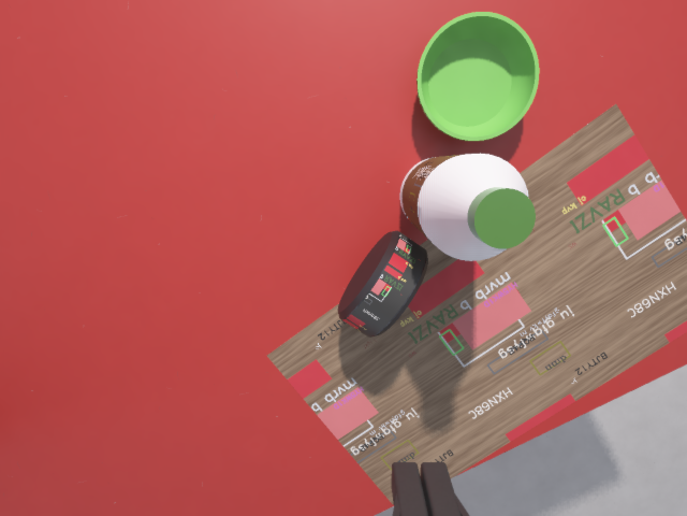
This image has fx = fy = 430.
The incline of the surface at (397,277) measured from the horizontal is 24 deg.
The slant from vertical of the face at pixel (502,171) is 30 deg.
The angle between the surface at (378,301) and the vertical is 84 deg.
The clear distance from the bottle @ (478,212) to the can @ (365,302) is 1 cm.
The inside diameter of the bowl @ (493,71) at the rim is 9 cm.
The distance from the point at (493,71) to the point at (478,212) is 20 cm.
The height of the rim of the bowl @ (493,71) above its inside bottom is 2 cm.
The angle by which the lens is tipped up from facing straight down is 12 deg.
